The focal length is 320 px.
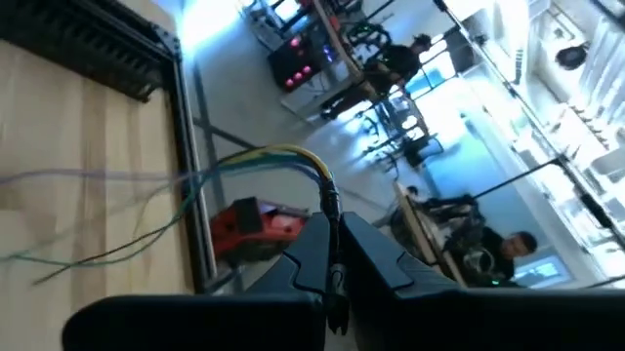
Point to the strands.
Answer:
(264, 160)

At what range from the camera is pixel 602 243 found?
331.9 cm

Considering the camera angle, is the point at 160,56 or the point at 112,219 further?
the point at 160,56

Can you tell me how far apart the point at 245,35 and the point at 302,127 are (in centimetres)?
112.2

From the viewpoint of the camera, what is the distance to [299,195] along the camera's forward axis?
248.1 centimetres

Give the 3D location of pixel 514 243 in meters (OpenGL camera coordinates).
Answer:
(1.413, -0.481, -2.207)

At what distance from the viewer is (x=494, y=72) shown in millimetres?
3901

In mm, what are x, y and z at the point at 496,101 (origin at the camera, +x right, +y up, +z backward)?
(2299, 915, -3940)

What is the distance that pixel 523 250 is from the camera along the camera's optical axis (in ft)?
7.15

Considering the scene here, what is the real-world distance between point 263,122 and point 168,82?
207.9 cm

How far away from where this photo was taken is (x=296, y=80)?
3.20 meters

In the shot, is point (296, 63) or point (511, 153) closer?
point (296, 63)

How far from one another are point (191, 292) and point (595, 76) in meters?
3.81

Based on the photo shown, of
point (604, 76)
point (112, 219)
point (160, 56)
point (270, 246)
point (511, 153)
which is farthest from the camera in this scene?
point (511, 153)

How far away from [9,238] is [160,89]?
0.32m

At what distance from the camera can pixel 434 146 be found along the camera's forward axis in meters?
4.09

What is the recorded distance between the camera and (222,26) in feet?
9.44

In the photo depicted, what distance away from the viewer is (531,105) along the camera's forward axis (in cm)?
380.3
